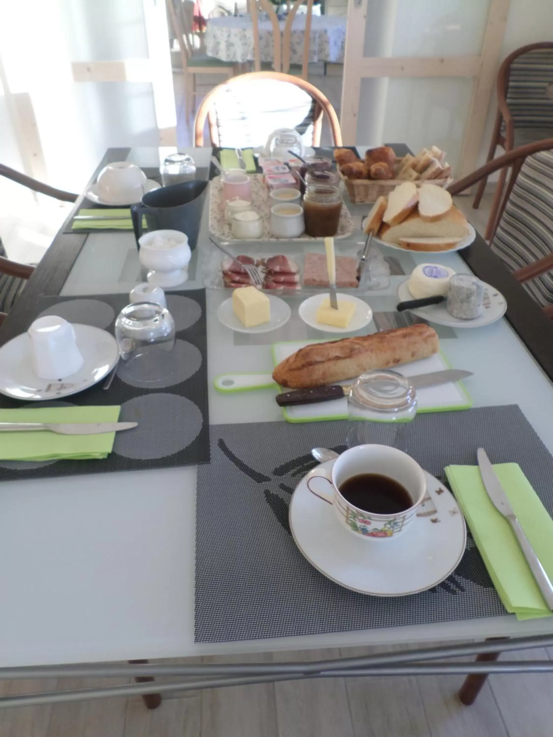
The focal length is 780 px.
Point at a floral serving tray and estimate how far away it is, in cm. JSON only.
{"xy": [262, 211], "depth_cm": 171.1}
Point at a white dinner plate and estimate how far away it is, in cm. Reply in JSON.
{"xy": [381, 556], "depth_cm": 92.3}
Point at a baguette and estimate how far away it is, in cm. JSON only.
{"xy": [355, 357], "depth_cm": 117.8}
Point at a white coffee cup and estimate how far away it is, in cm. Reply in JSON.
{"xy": [377, 466], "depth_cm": 97.0}
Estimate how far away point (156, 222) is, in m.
1.502
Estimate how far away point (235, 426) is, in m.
1.117
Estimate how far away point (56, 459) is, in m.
1.059
